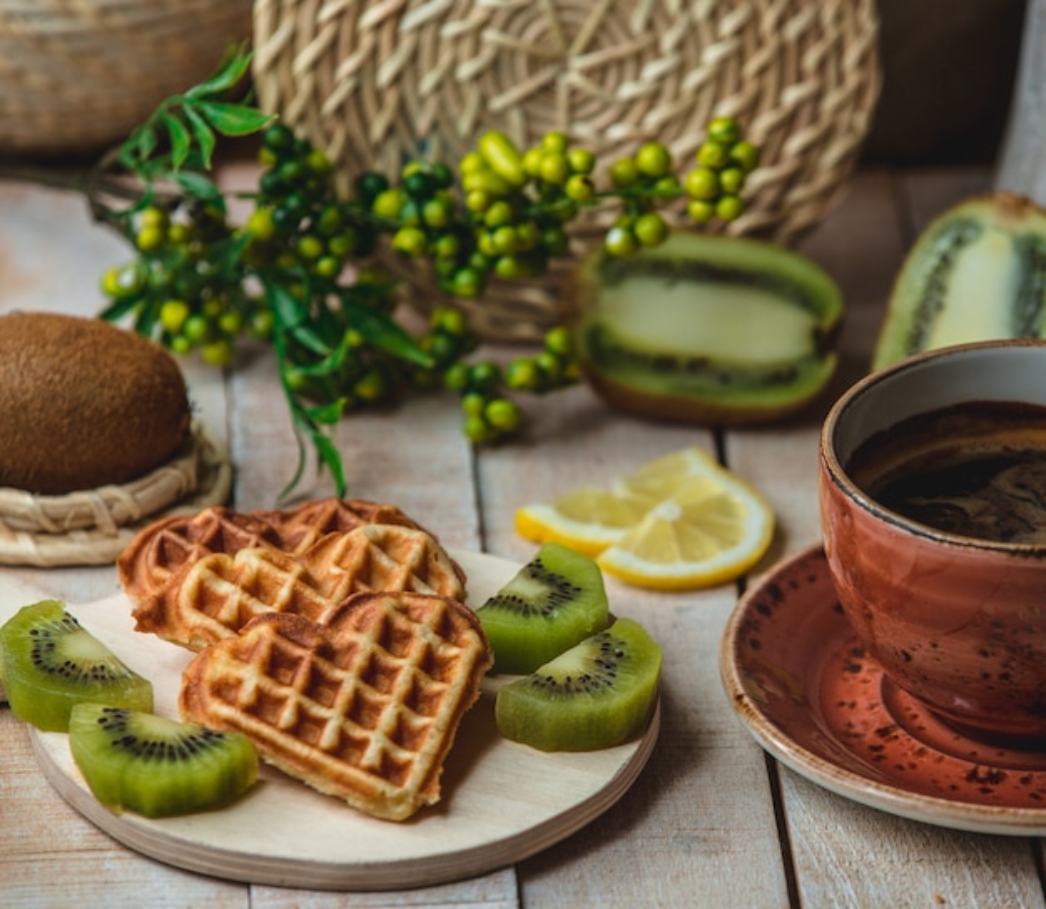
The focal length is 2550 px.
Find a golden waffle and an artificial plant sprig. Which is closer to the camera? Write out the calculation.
Golden waffle: at (296, 582), depth ≈ 62.1 cm
Artificial plant sprig: at (340, 239), depth ≈ 72.9 cm
Comparison: 62.1 < 72.9
Closer: golden waffle
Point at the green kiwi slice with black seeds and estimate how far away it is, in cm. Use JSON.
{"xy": [157, 761], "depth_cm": 57.2}
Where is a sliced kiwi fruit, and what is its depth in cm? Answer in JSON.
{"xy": [705, 330], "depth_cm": 74.3}
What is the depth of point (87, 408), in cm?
67.2
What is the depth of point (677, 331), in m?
0.744
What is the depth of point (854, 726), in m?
0.608
